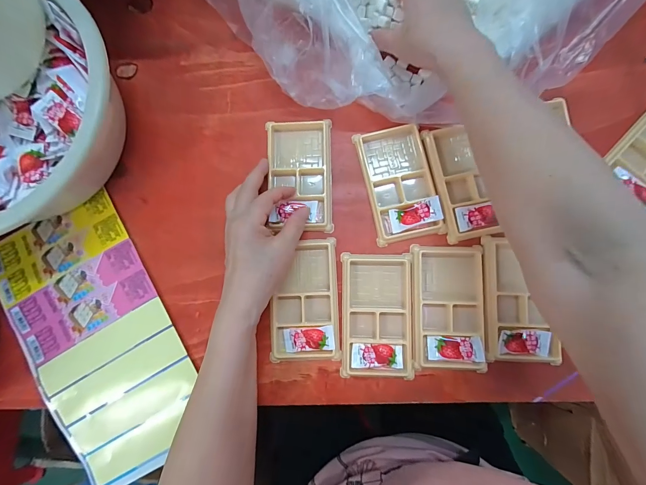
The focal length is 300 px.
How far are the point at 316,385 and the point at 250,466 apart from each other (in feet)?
0.323

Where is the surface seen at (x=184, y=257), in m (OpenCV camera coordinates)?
(-0.168, 0.018, 0.364)

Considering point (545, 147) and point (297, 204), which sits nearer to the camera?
point (545, 147)

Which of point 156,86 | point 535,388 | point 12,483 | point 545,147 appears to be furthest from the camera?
point 12,483

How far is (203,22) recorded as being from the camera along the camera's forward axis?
39.3 centimetres

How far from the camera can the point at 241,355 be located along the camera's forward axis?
28.1 cm

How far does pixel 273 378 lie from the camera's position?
0.343 metres

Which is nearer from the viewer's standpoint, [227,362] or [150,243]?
[227,362]

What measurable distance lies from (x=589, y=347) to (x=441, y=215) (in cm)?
18.2

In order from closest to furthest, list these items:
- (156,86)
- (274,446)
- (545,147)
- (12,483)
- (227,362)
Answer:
1. (545,147)
2. (227,362)
3. (156,86)
4. (274,446)
5. (12,483)

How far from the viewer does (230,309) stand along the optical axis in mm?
283

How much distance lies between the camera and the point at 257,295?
0.932ft

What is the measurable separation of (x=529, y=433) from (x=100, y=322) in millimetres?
1141

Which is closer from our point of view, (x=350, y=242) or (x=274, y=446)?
(x=350, y=242)

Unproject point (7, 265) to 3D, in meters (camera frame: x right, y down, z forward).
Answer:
(-0.392, 0.028, 0.373)

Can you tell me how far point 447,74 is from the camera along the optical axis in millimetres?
277

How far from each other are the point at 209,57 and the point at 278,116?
12.4cm

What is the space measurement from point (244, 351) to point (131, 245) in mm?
206

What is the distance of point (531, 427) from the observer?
891 mm

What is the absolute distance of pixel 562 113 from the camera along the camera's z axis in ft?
1.139

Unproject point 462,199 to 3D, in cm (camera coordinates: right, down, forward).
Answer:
(16.4, -5.0, 35.1)

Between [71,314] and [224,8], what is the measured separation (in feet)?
1.396

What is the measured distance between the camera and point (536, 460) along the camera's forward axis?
90.8 cm
